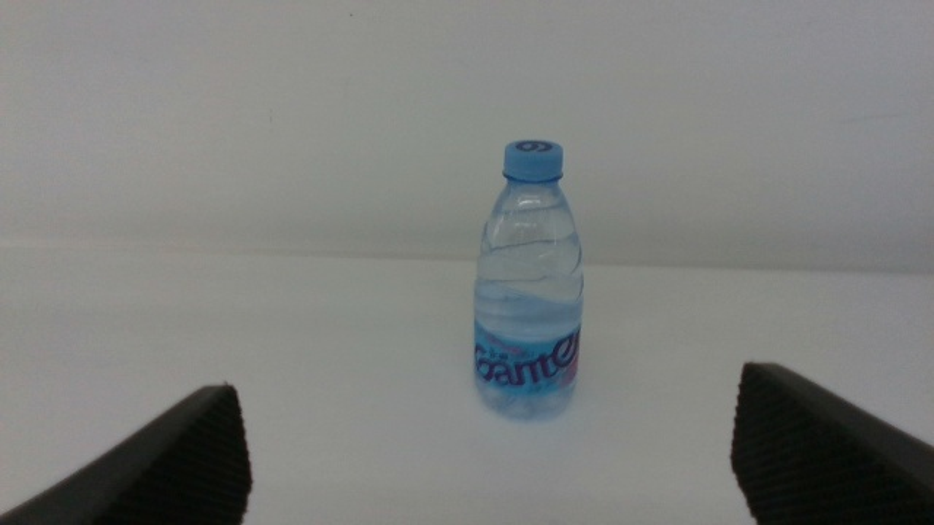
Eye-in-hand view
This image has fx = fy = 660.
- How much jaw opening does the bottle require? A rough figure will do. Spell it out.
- six centimetres
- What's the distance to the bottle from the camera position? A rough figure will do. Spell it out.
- thirty-five centimetres
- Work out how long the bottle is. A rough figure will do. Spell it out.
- sixteen centimetres
